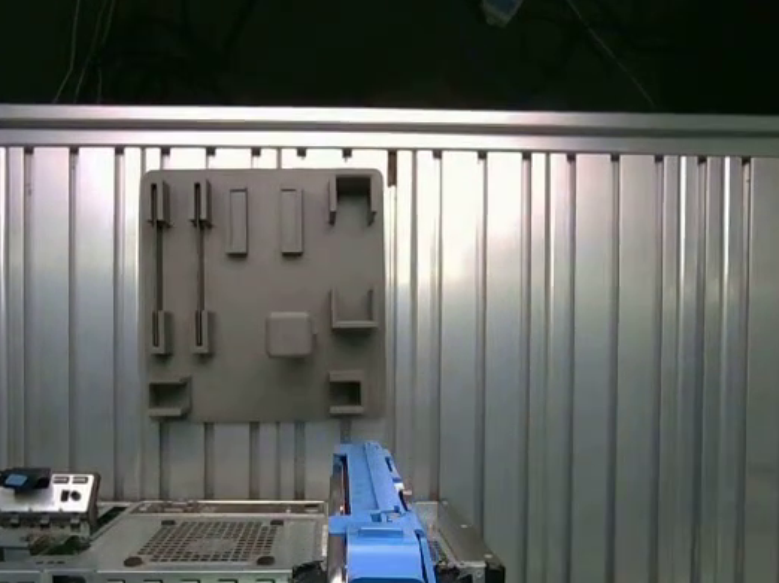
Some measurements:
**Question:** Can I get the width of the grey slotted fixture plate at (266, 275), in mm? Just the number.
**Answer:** 205

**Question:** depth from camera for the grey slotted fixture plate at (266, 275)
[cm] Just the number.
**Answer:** 50.8

